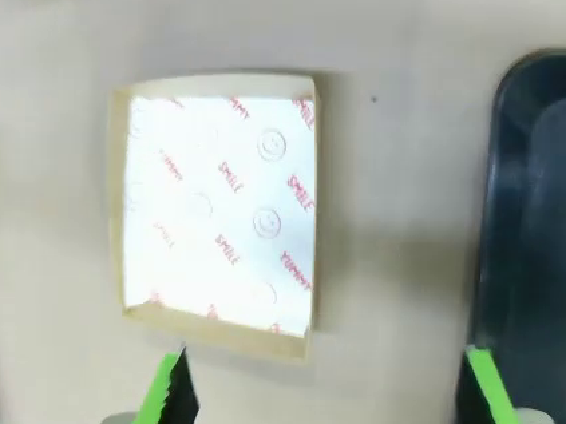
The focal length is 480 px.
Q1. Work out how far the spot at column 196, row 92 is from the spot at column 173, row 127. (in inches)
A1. 1.1

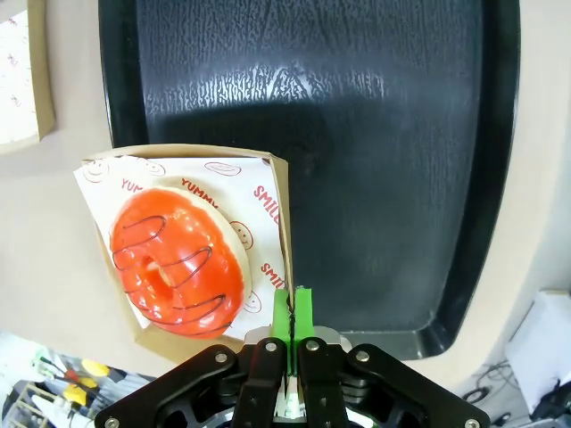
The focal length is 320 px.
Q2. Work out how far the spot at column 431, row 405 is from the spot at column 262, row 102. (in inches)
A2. 7.9

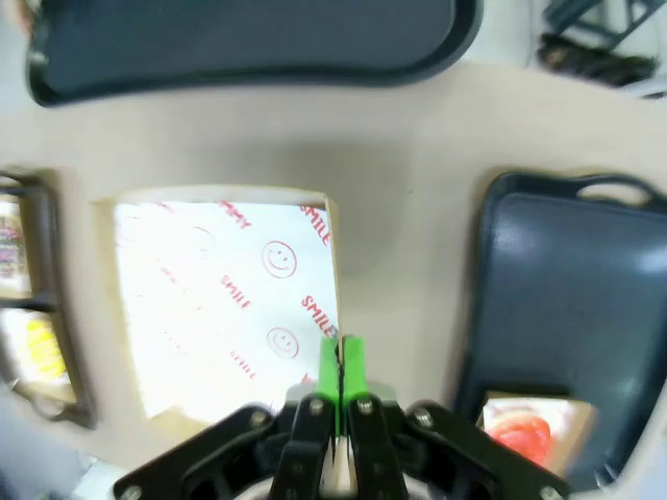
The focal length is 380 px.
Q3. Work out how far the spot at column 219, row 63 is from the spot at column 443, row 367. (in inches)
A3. 15.1

